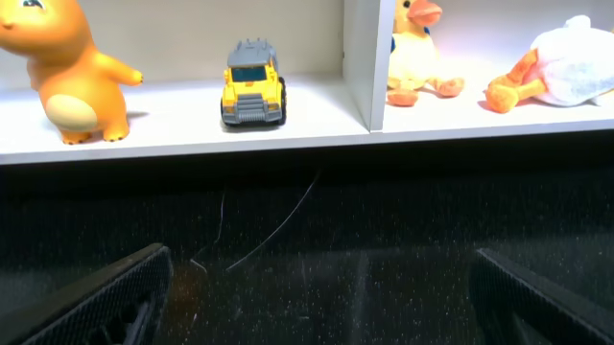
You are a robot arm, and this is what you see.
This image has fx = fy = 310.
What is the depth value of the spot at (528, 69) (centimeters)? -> It's about 31.4 cm away.
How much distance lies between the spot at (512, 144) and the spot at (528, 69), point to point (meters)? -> That's roughly 0.176 m.
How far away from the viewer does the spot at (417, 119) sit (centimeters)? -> Roughly 31.9 cm from the viewpoint.
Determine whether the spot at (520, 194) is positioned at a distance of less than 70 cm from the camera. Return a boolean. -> true
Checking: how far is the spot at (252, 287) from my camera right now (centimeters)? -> Around 26.9 cm.
